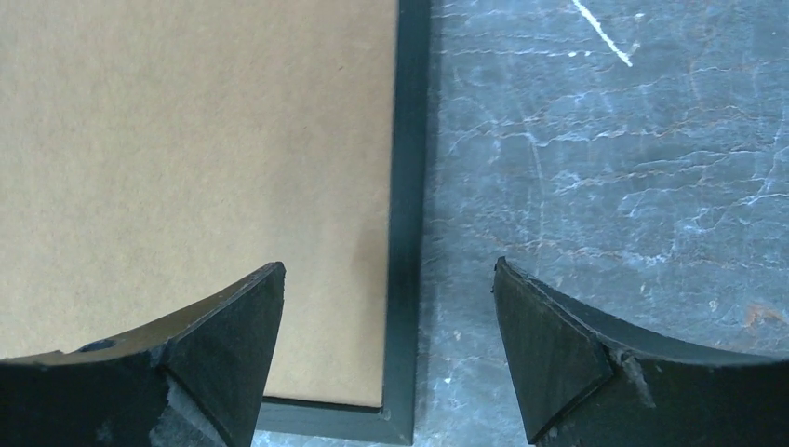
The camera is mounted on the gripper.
Along the approach axis only, how far from the fingertips to the brown board at x=195, y=112?
(1) 6 cm
(2) 10 cm
(3) 18 cm
(4) 31 cm
2
Where is the brown board at x=195, y=112 left-right relative to the gripper fingers, and how far?
(1) 10 cm left
(2) 10 cm right
1
